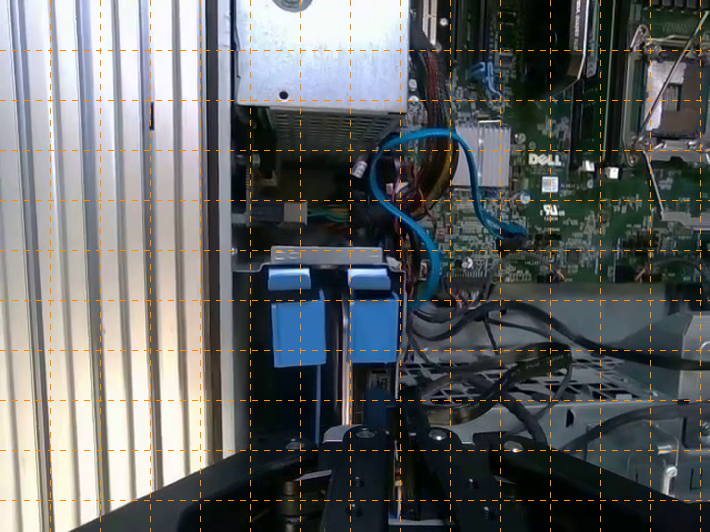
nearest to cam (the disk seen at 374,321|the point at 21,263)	disk seen at 374,321
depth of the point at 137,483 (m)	0.32
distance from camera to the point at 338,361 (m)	0.19
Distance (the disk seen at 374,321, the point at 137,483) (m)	0.26
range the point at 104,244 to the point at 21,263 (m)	0.05
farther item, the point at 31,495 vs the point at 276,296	point at 31,495
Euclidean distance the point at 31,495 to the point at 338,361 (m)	0.28
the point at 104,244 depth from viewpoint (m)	0.30
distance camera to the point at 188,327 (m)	0.32
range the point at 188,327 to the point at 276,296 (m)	0.18
